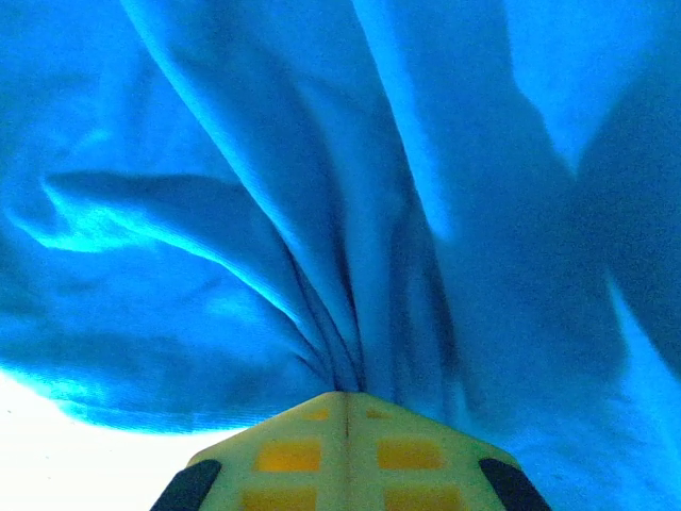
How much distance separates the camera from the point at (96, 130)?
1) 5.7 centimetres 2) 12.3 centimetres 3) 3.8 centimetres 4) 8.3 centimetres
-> 2
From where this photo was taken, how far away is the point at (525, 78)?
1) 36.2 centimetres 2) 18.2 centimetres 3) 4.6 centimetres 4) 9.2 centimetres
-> 4
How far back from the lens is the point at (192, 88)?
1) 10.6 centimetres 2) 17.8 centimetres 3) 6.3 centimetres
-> 1
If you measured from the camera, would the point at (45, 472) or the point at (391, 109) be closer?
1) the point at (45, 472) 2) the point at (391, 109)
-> 2
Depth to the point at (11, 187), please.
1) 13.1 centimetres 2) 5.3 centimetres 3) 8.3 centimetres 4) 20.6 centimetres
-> 1
